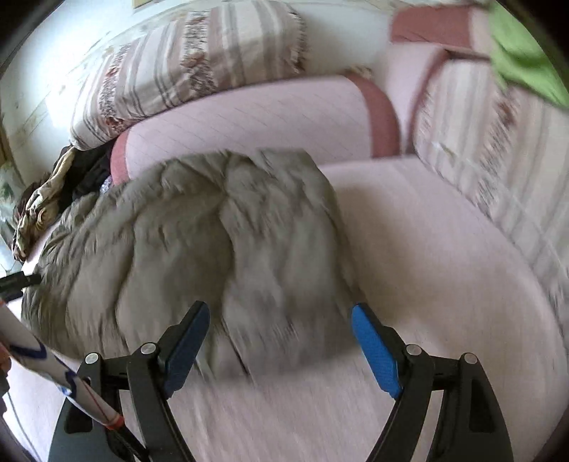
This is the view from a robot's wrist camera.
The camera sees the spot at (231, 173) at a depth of 250 millimeters.
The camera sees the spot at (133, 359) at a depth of 58 millimeters.
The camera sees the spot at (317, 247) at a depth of 169 millimeters.
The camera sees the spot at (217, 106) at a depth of 433 millimeters.
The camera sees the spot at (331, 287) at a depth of 147 millimeters.
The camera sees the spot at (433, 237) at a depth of 275 millimeters.
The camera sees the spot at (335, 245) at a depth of 170 millimeters.
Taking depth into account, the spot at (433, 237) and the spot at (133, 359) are 363 millimeters apart.
